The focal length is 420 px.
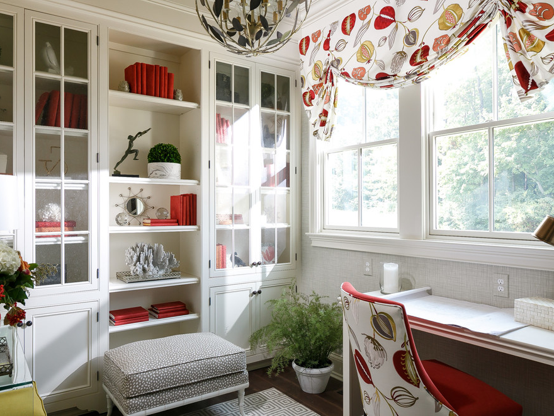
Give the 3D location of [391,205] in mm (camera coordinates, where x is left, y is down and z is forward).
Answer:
(-786, -15, 2918)

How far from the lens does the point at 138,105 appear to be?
9.97ft

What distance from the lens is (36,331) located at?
2455 millimetres

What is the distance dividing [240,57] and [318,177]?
1.13 m

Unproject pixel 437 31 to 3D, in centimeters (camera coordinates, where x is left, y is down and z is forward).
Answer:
(-87, -96, 231)

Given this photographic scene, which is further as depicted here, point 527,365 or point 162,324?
point 162,324

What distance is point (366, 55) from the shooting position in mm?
2706

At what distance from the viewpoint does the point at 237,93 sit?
10.8 ft

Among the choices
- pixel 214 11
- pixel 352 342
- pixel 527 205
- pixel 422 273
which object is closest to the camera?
pixel 214 11

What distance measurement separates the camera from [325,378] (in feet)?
9.67

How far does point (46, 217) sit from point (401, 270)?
88.5 inches

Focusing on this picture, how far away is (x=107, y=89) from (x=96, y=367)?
5.91 feet

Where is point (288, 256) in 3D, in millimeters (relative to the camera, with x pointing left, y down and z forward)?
(-92, 415, 3575)

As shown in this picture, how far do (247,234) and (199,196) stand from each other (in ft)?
1.66

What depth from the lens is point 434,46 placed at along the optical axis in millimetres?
2323

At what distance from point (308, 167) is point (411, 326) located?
70.3 inches

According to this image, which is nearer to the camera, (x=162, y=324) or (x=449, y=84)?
(x=449, y=84)

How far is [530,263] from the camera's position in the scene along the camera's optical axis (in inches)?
82.3

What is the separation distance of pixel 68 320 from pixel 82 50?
1700 mm

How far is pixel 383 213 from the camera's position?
9.74 feet

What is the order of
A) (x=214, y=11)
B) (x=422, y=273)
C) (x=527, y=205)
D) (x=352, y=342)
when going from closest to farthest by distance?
(x=214, y=11)
(x=352, y=342)
(x=527, y=205)
(x=422, y=273)

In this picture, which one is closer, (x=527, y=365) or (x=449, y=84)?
(x=527, y=365)

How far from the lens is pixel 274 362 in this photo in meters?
2.93
